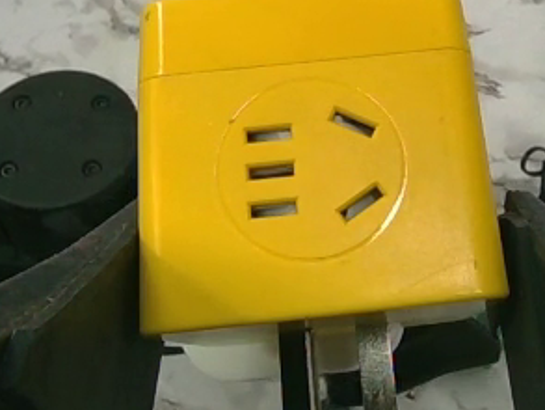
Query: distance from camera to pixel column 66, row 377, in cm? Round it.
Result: 10
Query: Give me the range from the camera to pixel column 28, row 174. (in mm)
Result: 254
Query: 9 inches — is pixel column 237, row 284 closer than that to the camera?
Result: yep
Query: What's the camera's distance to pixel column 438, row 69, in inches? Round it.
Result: 5
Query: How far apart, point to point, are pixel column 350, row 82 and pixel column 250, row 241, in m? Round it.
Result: 0.03
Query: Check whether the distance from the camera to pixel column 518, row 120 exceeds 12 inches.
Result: yep
